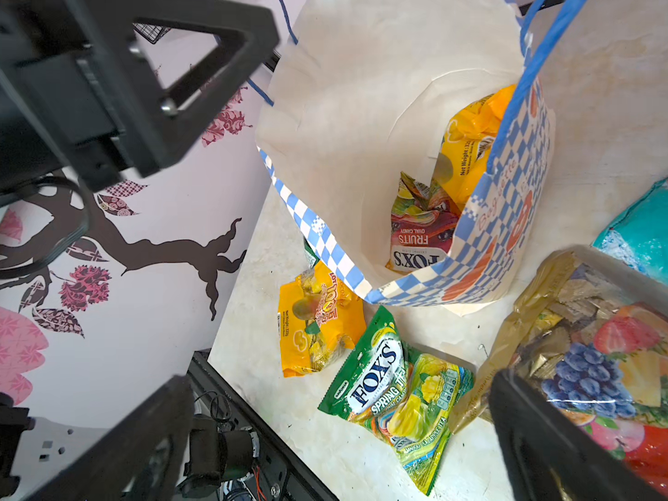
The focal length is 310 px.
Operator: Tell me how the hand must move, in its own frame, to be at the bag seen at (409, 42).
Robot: right 8.2 centimeters, up 9.7 centimeters, forward 38.2 centimeters
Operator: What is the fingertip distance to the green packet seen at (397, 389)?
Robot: 32.8 centimeters
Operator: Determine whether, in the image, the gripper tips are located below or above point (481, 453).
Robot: above
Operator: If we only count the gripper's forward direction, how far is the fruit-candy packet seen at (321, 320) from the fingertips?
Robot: 27.4 centimeters
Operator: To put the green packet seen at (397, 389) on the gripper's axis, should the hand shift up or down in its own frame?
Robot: down
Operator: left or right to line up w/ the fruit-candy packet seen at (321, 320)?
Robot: left
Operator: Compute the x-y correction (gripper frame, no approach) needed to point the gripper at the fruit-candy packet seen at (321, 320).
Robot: left 3.3 centimeters, down 24.0 centimeters
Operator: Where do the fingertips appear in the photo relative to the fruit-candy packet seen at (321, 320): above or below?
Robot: below
